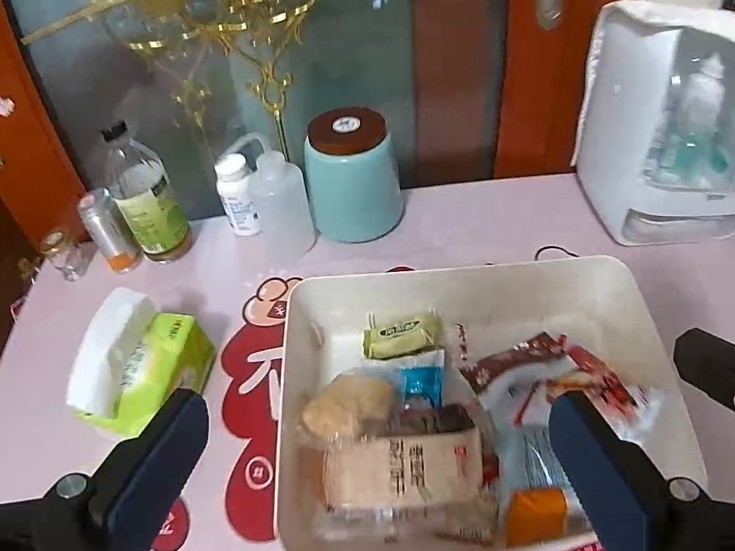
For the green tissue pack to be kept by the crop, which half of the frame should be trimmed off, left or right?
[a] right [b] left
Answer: [a] right
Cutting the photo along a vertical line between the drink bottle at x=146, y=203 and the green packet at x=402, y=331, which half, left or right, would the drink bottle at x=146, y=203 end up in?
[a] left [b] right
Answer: [a] left
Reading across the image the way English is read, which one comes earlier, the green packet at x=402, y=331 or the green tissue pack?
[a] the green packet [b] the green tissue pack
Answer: [b] the green tissue pack
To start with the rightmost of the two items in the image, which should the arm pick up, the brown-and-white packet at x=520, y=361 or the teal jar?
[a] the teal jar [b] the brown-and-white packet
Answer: [b] the brown-and-white packet
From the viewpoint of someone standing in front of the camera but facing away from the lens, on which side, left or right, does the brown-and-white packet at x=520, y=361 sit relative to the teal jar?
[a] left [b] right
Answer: [b] right
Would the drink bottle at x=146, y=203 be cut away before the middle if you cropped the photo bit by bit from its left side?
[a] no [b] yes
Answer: [b] yes
